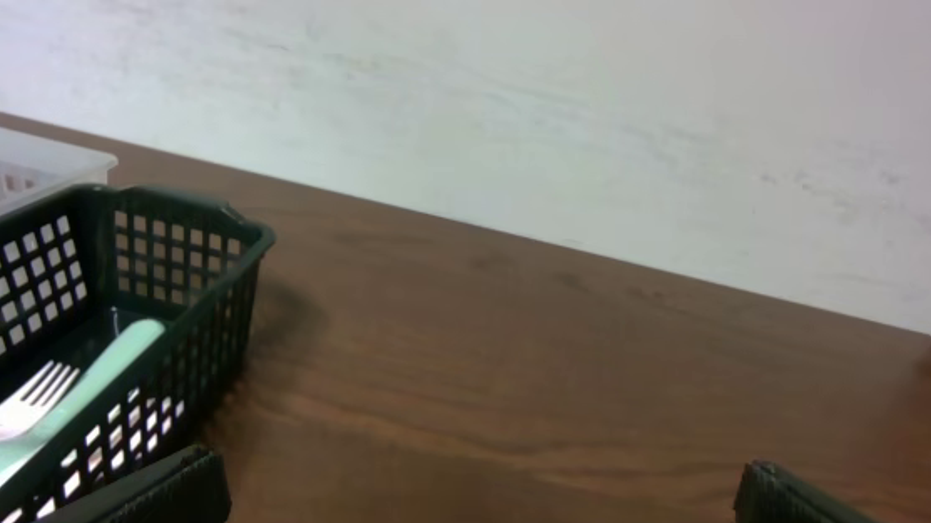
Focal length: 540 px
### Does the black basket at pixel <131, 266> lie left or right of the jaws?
Left.

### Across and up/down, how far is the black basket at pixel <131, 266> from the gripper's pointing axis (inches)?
Left by 8.7 inches, down by 2.1 inches.

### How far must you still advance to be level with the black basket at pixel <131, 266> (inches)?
9.8 inches.

